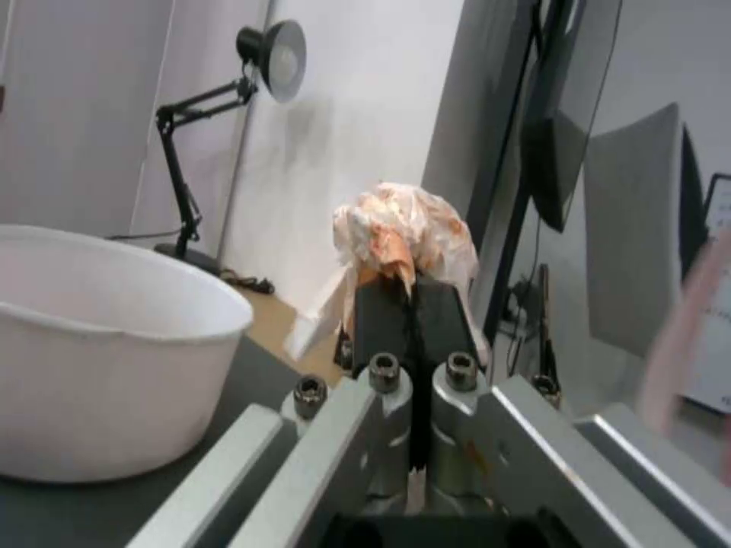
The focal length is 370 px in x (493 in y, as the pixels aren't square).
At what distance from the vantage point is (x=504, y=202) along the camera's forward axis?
3.833 feet

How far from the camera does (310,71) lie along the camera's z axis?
944 millimetres

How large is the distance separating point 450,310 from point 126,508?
10.03 inches

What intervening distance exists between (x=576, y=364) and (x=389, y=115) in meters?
2.288

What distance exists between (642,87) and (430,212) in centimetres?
286.3

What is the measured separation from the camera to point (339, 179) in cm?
87.5

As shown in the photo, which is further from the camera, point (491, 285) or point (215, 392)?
point (491, 285)

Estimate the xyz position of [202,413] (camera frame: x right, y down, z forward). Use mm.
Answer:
(-138, 88, 310)

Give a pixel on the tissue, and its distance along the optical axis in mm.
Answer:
(399, 229), 138 mm

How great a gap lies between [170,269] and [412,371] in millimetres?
395

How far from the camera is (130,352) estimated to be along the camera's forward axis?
235mm

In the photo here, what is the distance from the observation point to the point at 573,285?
8.326ft

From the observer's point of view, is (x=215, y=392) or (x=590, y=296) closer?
(x=215, y=392)

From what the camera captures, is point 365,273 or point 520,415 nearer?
point 520,415

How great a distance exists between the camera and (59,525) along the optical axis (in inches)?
8.80

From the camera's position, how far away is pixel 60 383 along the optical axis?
224 mm

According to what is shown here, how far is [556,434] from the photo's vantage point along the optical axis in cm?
6.8

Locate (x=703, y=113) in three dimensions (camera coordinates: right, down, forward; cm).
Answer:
(194.4, -70.2, 213.7)
